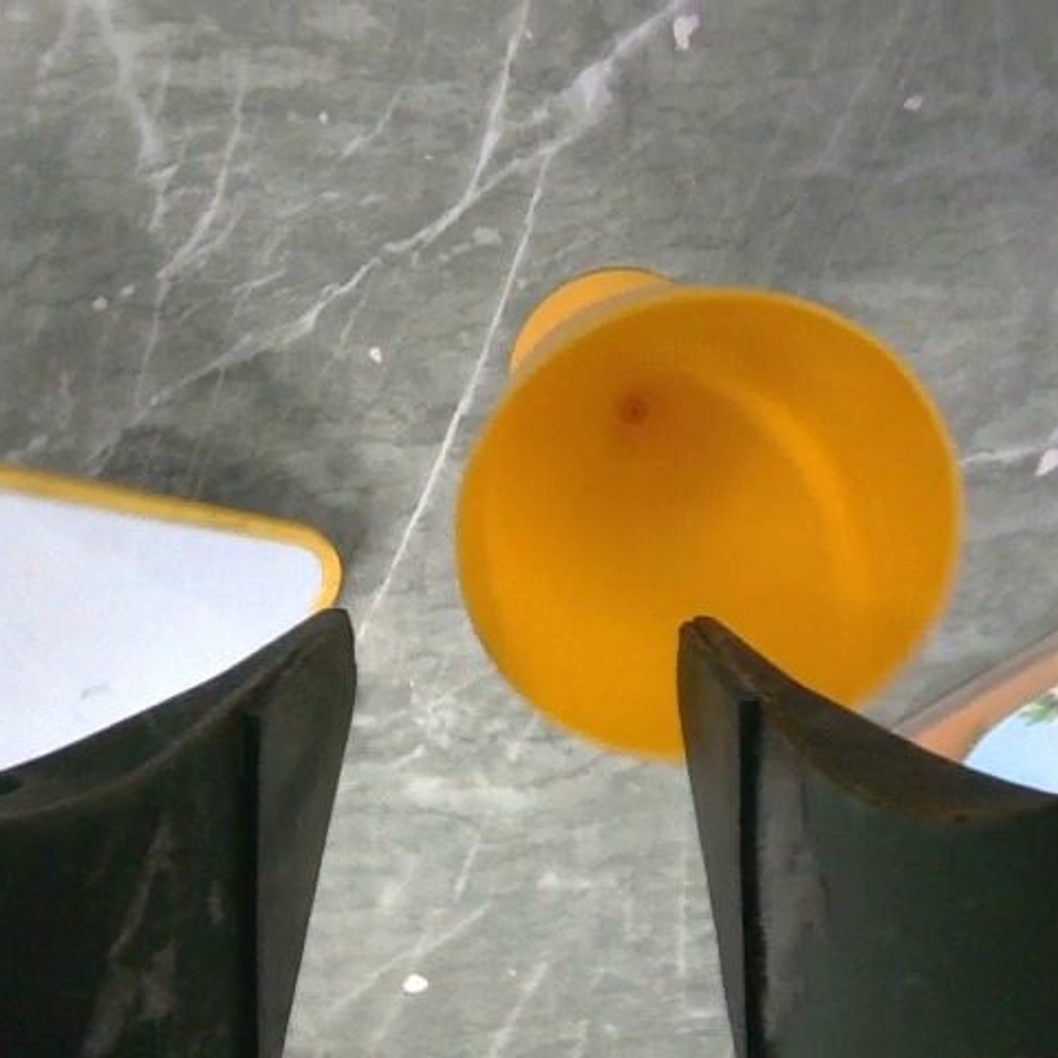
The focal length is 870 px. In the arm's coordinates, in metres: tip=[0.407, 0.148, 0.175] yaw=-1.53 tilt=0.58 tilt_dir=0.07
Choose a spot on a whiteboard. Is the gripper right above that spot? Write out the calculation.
Whiteboard: at (7, 622)
Going straight down, the gripper lands at: (534, 590)
Error right in the picture ≈ -0.151 m
Error up in the picture ≈ -0.040 m
Picture right, in the arm's axes = (cos(yaw), sin(yaw)) = (cos(-1.53), sin(-1.53)) = (0.041, -0.999)
Picture up, in the arm's axes = (-sin(yaw), cos(yaw)) = (0.999, 0.041)
Move = error right × picture right + error up × picture up = -0.151 × (0.041, -0.999) + (-0.040) × (0.999, 0.041) = (-0.046, 0.149) m
New position = tip + move = (0.407, 0.148) + (-0.046, 0.149) = (0.361, 0.297) m
Length of the move = √((-0.046)² + 0.149²) = 0.156 m
Lined up (within 0.02 m)? 0.156 ≥ 0.02, so no
